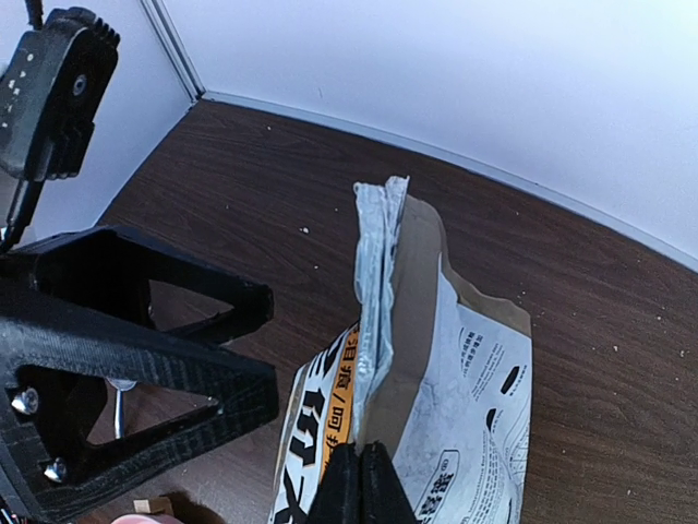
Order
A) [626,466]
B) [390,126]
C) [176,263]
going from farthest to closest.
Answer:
[390,126] > [626,466] > [176,263]

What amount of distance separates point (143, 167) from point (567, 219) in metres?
0.69

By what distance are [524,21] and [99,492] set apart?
0.46 meters

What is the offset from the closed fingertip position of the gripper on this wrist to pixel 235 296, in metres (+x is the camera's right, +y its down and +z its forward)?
(-0.050, -0.040, 0.054)

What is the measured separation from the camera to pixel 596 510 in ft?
0.91

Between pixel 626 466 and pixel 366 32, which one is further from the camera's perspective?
pixel 366 32

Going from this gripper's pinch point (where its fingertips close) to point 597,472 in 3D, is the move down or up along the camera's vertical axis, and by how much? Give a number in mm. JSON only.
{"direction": "down", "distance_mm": 176}

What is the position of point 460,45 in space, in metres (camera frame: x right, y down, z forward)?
(0.123, -0.247, 0.366)

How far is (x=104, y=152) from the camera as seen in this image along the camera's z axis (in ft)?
1.77

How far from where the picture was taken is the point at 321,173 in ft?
1.69

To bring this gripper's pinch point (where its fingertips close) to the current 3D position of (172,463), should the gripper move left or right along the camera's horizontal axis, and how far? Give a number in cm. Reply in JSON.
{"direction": "left", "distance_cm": 4.9}

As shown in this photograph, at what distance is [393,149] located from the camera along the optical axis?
0.52 metres

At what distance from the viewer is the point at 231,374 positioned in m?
0.08

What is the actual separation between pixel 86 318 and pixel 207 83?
0.72 metres

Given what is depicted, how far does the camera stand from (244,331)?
15.2cm

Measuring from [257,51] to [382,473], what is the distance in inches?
24.01

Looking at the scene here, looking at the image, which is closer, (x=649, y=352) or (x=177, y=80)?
(x=649, y=352)

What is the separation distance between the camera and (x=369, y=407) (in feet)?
0.34

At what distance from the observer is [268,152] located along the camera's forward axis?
1.792 feet

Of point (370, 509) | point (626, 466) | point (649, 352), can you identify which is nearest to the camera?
point (370, 509)

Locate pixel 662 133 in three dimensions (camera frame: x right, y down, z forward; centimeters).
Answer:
(35.3, -14.4, 30.3)

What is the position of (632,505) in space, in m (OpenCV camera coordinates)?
(0.312, 0.276, 0.268)

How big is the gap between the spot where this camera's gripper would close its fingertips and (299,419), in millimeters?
96

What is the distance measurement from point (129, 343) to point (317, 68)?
1.728 feet

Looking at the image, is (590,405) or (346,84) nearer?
(590,405)

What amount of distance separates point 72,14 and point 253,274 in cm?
39.4

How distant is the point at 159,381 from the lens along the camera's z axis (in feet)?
0.24
